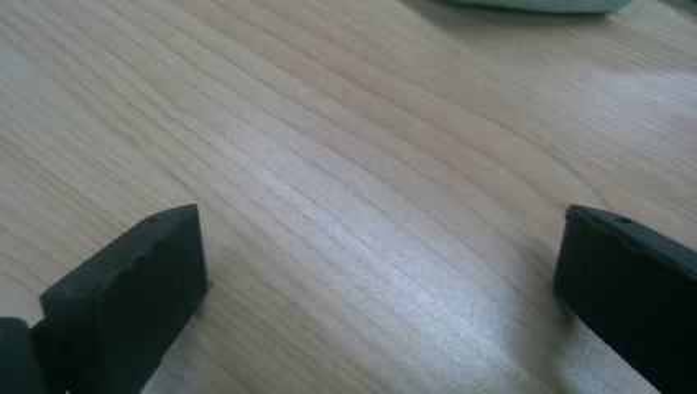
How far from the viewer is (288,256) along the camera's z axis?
0.330 feet

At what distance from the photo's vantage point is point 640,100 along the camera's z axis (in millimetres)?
125

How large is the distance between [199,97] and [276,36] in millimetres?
39

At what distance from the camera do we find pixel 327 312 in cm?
9.4

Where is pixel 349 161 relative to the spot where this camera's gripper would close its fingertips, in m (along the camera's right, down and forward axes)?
(-0.008, -0.018, 0.002)

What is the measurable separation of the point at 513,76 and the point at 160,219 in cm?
12.4

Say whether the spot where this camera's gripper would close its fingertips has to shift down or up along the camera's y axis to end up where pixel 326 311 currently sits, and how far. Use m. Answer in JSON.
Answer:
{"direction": "down", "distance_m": 0.024}

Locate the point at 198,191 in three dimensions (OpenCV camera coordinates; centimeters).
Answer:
(-4.6, -0.2, 10.9)

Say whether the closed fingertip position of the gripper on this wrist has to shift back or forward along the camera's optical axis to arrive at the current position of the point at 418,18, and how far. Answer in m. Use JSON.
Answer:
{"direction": "forward", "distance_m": 0.031}

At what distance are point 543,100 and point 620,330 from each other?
0.274ft

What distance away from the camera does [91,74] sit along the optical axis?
13.0 centimetres

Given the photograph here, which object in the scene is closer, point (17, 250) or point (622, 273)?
point (622, 273)

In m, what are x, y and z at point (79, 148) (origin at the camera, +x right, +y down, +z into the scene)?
(-0.088, -0.016, 0.116)

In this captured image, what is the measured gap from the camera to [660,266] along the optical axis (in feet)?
0.197

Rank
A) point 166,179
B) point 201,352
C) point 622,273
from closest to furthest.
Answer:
point 622,273 → point 201,352 → point 166,179

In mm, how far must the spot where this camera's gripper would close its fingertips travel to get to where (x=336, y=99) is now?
44

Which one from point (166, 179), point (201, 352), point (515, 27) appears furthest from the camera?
point (515, 27)

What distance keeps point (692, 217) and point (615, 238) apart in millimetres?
63

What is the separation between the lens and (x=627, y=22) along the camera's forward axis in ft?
0.467

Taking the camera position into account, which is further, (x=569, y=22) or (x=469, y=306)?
(x=569, y=22)

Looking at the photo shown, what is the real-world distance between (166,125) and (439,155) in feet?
0.300

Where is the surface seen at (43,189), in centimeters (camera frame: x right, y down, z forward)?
(-9.4, -0.2, 11.0)

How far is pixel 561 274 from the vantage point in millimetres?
90

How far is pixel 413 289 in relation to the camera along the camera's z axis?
0.317ft

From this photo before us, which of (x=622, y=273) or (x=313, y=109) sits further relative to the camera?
(x=313, y=109)

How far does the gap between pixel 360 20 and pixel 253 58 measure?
1.79 inches

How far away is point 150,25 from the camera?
0.142 m
